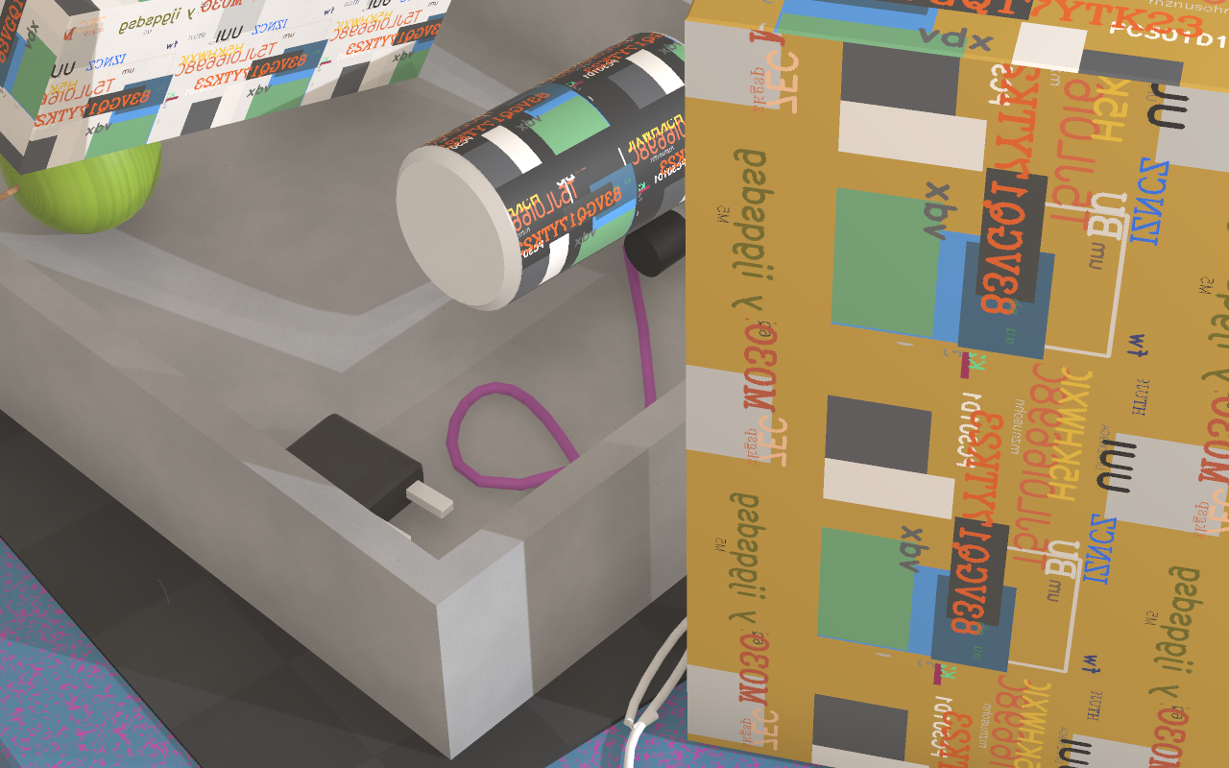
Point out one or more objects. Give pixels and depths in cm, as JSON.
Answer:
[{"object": "can", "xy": [549, 174], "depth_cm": 100.8}]

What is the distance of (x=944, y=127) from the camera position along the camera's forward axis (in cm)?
72.2

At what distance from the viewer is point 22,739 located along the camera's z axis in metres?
0.928

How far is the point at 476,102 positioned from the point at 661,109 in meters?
0.148

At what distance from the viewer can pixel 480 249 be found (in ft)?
3.312

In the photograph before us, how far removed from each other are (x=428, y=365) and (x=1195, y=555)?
1.140ft

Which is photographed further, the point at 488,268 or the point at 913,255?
the point at 488,268

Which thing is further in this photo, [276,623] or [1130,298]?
[276,623]

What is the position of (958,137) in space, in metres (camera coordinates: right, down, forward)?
(0.089, -0.064, 0.724)

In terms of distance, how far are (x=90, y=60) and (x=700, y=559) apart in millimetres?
309

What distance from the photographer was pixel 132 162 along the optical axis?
1.077 meters

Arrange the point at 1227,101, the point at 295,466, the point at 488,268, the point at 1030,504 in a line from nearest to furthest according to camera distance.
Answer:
the point at 1227,101 → the point at 1030,504 → the point at 295,466 → the point at 488,268

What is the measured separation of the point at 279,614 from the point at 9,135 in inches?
8.27

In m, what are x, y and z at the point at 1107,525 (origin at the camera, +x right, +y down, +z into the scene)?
(0.142, 0.041, 0.804)

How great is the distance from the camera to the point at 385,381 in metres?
1.045

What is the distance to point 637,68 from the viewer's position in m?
1.049

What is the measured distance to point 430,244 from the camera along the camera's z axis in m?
1.031

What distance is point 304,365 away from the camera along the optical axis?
1052mm
